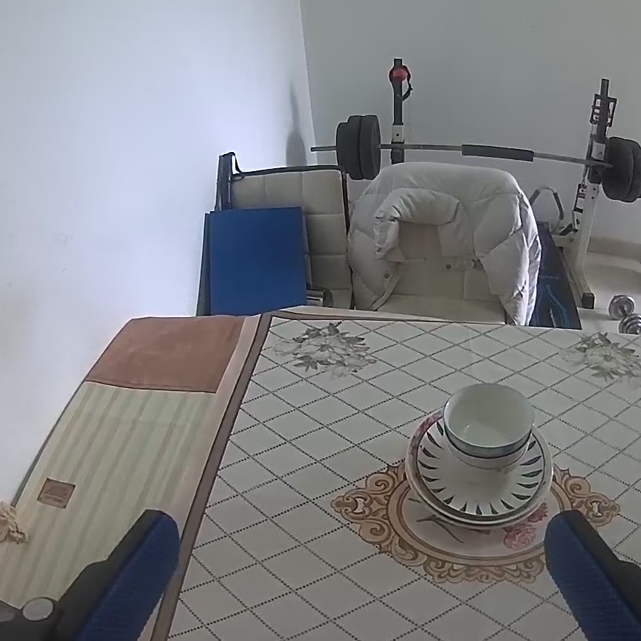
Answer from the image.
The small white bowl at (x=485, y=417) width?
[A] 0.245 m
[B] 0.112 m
[B] 0.112 m
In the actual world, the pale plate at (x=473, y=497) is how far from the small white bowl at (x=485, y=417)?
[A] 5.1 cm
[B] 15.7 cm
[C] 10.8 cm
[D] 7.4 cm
[C] 10.8 cm
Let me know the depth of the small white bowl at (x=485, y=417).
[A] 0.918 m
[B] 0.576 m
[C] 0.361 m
[B] 0.576 m
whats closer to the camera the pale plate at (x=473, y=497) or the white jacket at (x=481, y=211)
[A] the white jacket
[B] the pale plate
[B] the pale plate
